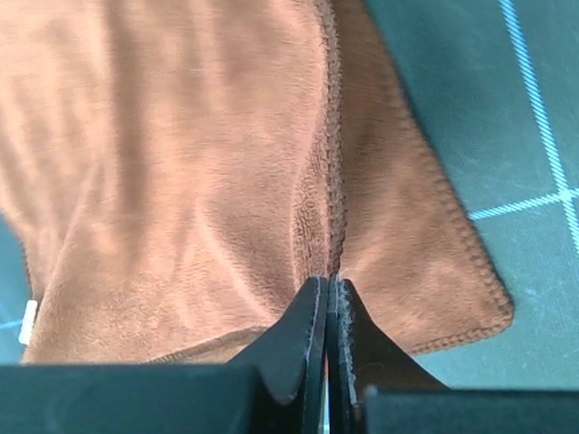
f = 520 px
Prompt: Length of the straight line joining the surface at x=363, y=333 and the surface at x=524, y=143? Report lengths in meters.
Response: 0.12 meters

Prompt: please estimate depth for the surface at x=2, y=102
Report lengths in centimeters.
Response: 30 centimeters

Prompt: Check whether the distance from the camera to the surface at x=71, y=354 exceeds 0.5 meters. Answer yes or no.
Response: no

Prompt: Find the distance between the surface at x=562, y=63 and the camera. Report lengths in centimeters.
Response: 17 centimeters

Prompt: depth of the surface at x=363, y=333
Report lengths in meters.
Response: 0.10 meters

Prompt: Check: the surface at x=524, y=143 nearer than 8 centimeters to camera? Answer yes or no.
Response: no

